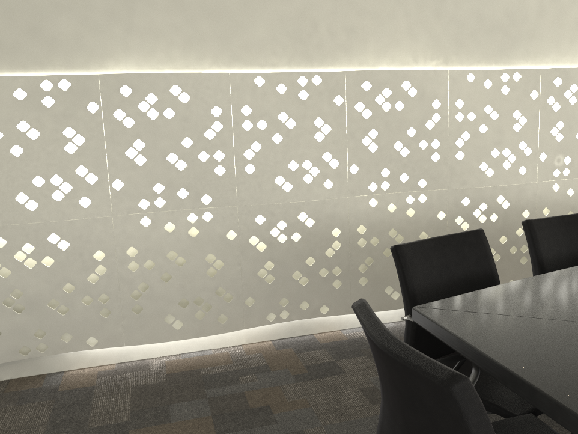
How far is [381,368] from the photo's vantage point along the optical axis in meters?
1.13

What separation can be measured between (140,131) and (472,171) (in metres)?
1.80

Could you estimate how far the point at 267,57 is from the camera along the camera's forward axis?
2.66 m

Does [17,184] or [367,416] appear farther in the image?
[17,184]

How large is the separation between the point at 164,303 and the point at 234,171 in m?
0.74

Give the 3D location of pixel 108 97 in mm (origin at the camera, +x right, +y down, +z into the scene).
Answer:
(-824, -545, 2440)

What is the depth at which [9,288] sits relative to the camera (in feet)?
8.06

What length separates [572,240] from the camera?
2.08 metres

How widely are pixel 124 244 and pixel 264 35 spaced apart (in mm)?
1230

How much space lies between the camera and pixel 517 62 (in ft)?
9.96

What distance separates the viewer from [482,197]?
3021 millimetres

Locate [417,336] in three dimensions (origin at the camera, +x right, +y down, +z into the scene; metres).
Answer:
(0.41, 0.38, 1.68)

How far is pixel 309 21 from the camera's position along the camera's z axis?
2.69 m

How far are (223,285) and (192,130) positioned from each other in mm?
793

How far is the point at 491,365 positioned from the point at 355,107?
76.4 inches

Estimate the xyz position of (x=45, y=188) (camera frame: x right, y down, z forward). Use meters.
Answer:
(-1.10, -0.13, 2.42)

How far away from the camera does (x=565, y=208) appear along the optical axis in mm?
3217

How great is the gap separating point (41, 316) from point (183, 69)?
1.35 meters

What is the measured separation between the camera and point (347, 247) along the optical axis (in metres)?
2.87

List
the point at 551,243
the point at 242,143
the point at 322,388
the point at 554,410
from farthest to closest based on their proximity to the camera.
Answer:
the point at 242,143, the point at 322,388, the point at 551,243, the point at 554,410

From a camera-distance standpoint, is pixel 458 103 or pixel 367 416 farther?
pixel 458 103

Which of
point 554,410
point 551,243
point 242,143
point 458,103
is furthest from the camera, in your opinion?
point 458,103
